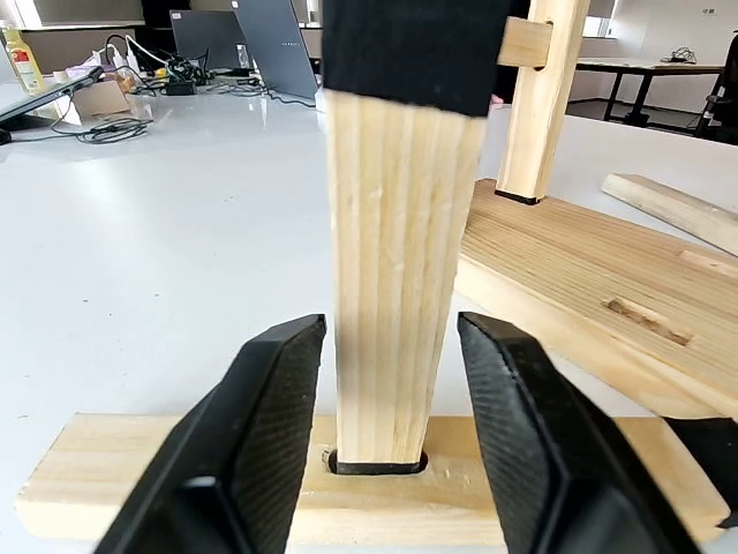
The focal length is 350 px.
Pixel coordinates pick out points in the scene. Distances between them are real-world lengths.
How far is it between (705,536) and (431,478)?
3.38 inches

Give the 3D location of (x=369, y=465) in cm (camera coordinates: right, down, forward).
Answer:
(-0.4, 4.8, 10.2)

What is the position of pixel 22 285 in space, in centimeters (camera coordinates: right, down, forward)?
(-22.5, -0.9, 21.8)

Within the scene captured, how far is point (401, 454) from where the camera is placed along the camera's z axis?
100 millimetres

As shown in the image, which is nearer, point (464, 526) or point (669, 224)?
point (464, 526)

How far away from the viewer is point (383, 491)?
0.101 meters

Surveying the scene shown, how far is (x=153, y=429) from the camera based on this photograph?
0.118 metres

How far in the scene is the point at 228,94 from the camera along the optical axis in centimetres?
101.5

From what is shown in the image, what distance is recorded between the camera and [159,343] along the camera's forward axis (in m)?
0.180

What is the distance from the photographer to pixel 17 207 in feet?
1.048

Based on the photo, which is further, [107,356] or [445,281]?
[107,356]

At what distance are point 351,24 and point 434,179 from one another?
2.7 cm

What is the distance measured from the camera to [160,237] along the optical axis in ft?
0.905

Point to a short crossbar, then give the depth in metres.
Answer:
(398,299), 0.079 metres

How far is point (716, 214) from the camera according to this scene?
0.273m

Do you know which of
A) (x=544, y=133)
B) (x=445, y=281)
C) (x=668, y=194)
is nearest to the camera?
(x=445, y=281)

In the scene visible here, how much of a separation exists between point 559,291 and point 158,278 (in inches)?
9.46

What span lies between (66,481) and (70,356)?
0.091m
